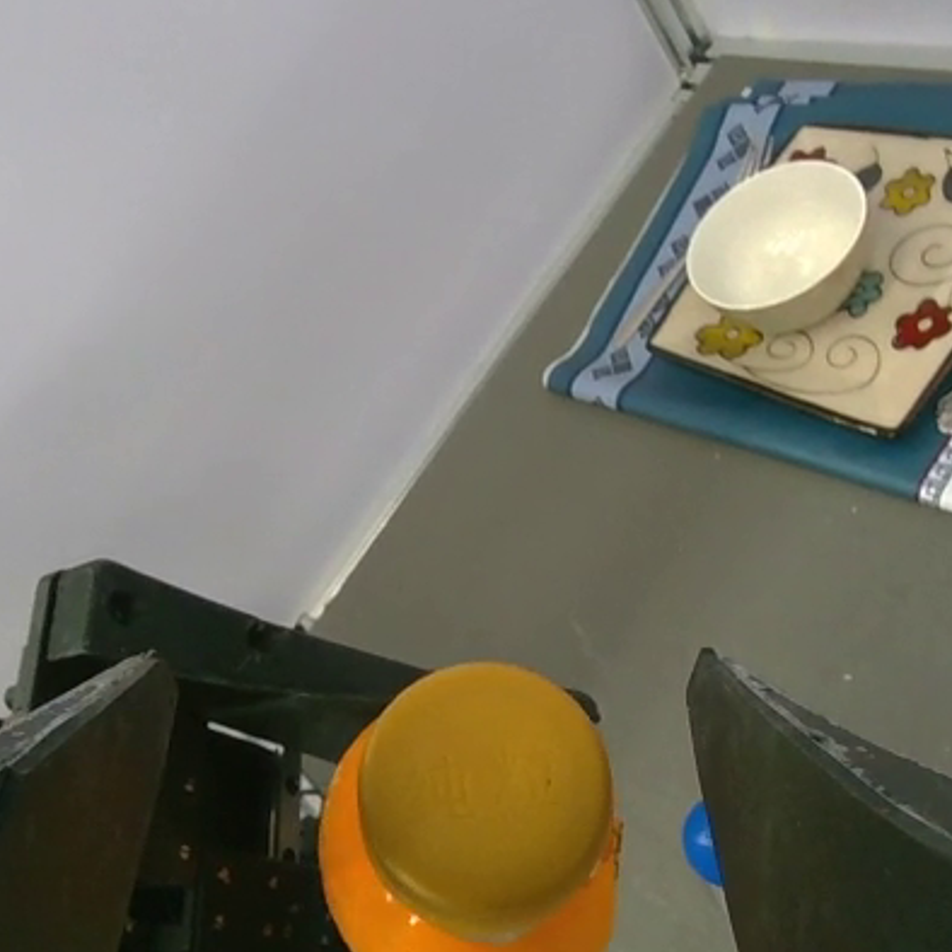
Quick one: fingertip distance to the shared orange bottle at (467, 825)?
around 24 mm
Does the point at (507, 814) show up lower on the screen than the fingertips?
yes
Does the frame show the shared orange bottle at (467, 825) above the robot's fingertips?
no
